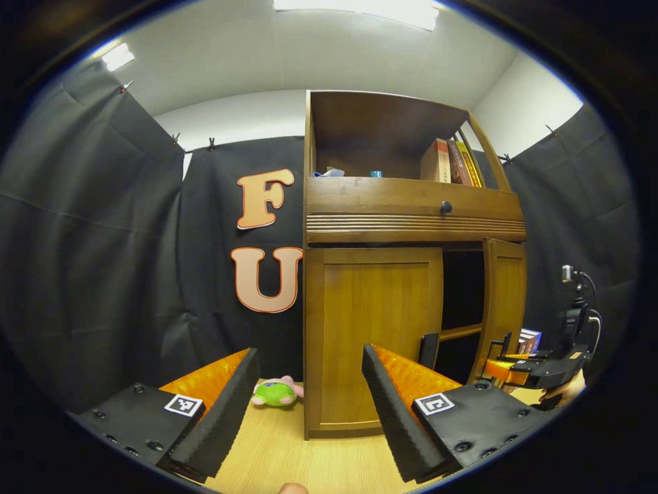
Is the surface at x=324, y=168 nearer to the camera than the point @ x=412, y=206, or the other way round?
The point @ x=412, y=206.
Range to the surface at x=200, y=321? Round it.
81 centimeters.
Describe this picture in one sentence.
A wide-angle view past two black and orange gripper fingers shows a wooden cabinet with books on top, black cloth hung around it, and the letters F and U on the cloth.
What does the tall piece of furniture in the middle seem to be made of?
It seems to be made of wood, or something with a wood finish.
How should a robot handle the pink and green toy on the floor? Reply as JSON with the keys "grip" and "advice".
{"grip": "gentle", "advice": "Close the fingers lightly around its body and lift it straight up, keeping clear of the furniture beside it."}
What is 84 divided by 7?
84 divided by 7 is 12.
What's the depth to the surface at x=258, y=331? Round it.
88 centimeters.
